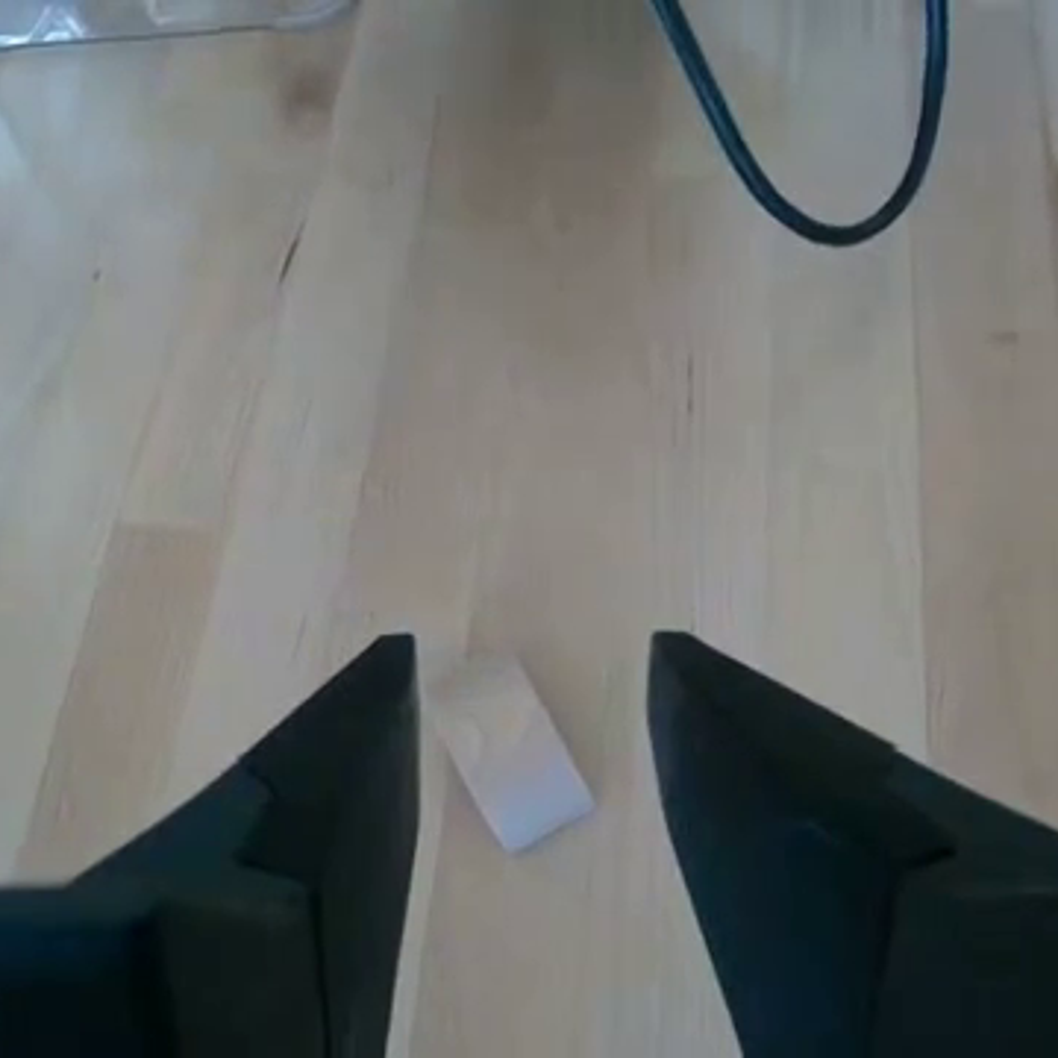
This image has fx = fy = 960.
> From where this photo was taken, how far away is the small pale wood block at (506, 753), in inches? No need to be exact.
11 in
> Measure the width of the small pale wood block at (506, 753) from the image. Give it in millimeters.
32 mm
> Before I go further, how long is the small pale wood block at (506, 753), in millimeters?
57 mm
